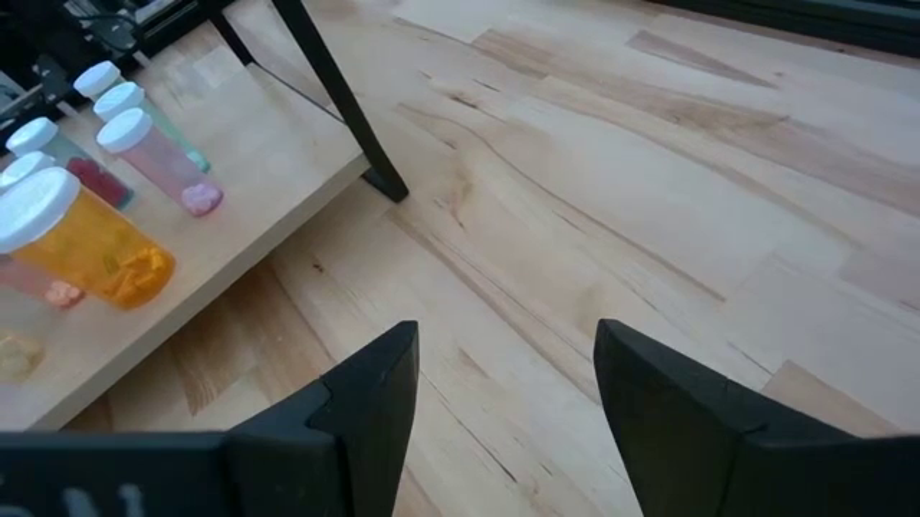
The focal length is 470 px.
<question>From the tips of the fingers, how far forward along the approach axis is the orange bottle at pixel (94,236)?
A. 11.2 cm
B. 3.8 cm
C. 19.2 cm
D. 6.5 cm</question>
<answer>A</answer>
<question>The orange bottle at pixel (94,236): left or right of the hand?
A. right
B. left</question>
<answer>B</answer>
